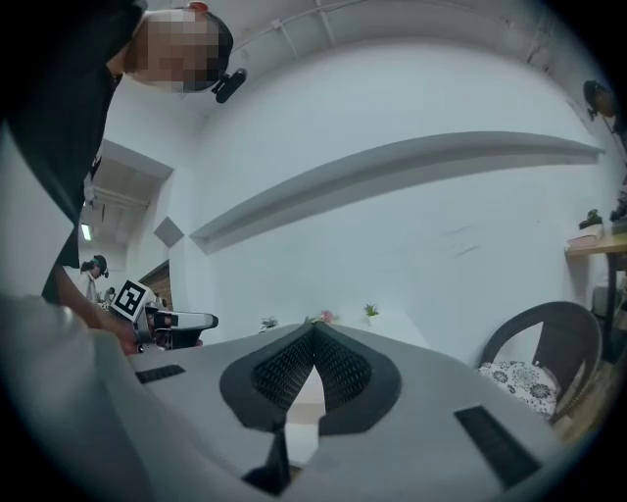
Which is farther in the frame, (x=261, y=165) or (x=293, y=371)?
(x=261, y=165)

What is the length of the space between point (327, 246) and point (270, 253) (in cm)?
34.5

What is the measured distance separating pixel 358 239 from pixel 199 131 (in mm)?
2038

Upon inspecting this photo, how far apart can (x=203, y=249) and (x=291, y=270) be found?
33.48 inches

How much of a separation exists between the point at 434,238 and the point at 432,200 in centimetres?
18.7

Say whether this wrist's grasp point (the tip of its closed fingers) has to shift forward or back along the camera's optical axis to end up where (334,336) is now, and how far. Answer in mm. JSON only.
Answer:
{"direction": "back", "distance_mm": 18}

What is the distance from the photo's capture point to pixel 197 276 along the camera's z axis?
3.177 feet

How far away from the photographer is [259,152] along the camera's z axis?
2.536ft

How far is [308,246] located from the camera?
2.541 ft

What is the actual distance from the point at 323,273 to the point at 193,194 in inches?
49.23

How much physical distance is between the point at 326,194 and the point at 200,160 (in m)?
1.292

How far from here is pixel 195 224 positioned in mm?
936

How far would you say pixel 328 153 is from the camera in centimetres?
61.3

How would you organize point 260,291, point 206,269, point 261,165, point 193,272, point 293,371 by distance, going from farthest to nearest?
1. point 206,269
2. point 193,272
3. point 260,291
4. point 261,165
5. point 293,371

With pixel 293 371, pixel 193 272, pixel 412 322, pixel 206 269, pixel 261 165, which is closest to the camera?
pixel 293 371

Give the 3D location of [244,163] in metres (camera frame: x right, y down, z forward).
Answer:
(-0.441, -0.550, 0.807)

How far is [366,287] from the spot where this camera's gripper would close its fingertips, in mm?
612

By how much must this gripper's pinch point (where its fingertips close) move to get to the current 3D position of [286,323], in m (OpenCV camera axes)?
(-0.148, 0.353, 0.668)

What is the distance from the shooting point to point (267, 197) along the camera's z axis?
783 millimetres

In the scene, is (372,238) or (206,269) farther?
(206,269)

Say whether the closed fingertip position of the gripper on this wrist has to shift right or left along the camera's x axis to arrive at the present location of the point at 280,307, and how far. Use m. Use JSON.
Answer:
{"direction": "left", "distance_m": 0.183}

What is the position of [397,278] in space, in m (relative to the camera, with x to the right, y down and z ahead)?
(0.372, 0.128, 0.610)

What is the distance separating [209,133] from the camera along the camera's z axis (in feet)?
3.613

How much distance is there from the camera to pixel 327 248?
0.737 m

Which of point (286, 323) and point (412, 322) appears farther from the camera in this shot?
point (286, 323)

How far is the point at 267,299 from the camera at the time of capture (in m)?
0.833

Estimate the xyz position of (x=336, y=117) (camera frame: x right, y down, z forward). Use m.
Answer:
(0.117, -0.702, 0.622)
